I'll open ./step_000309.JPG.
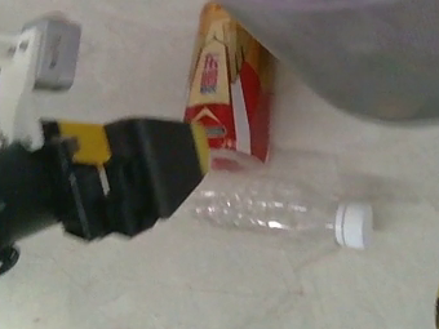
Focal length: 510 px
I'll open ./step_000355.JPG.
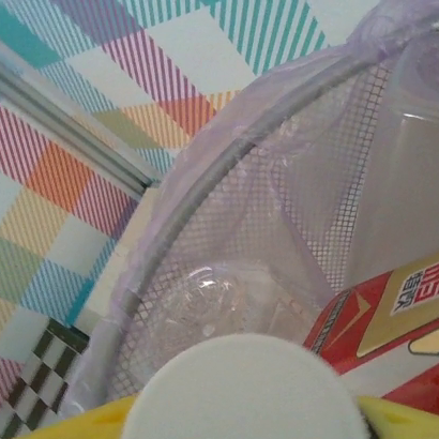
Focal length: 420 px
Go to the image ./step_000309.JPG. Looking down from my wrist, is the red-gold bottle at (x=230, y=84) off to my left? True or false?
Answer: false
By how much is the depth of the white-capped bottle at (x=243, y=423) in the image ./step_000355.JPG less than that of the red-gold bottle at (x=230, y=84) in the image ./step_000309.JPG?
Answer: 339 millimeters
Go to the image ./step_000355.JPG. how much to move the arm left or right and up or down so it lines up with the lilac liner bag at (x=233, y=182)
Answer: 8 millimeters left, 26 millimeters up
